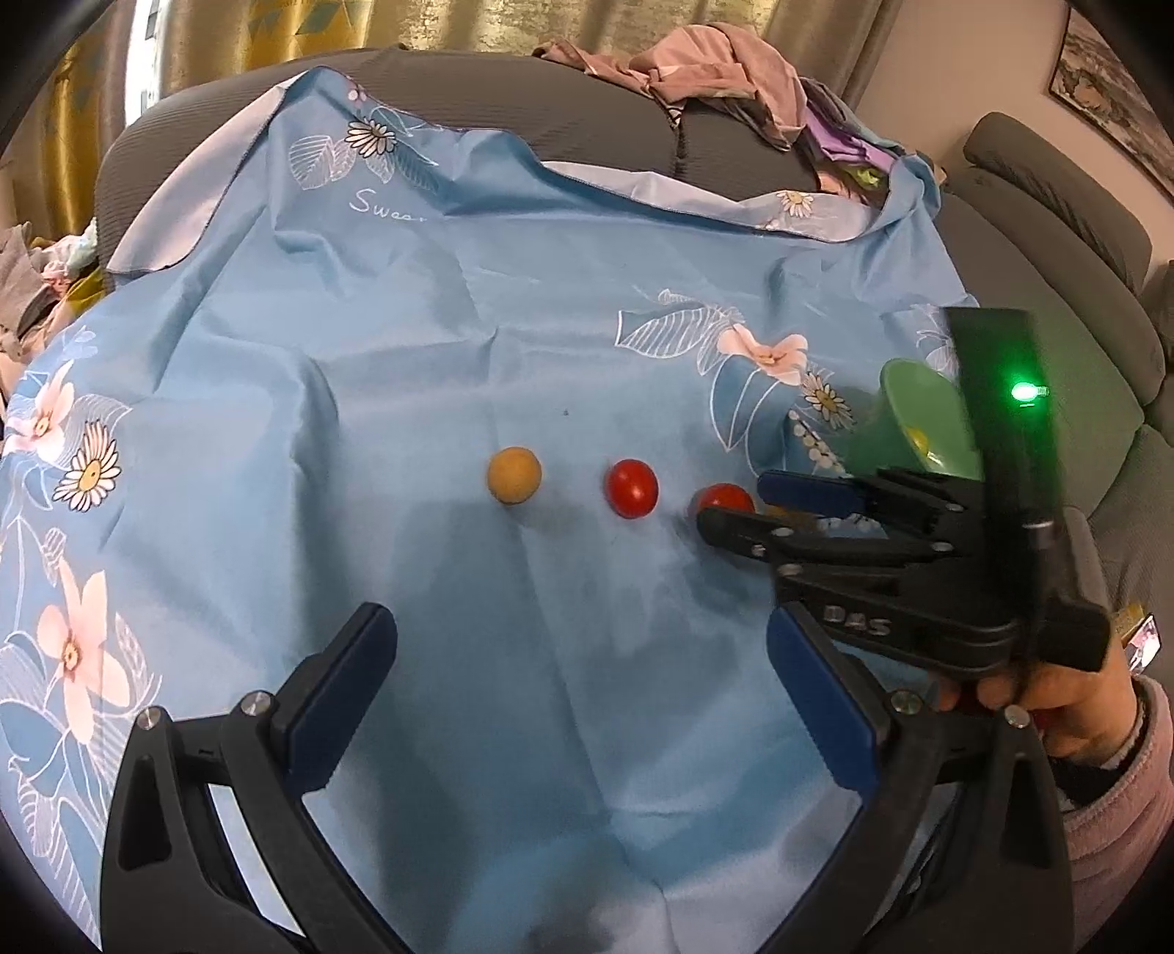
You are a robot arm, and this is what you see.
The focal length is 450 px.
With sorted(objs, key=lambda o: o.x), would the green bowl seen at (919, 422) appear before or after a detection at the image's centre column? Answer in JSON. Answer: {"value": "after"}
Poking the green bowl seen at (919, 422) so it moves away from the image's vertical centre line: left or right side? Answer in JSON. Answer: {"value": "left"}
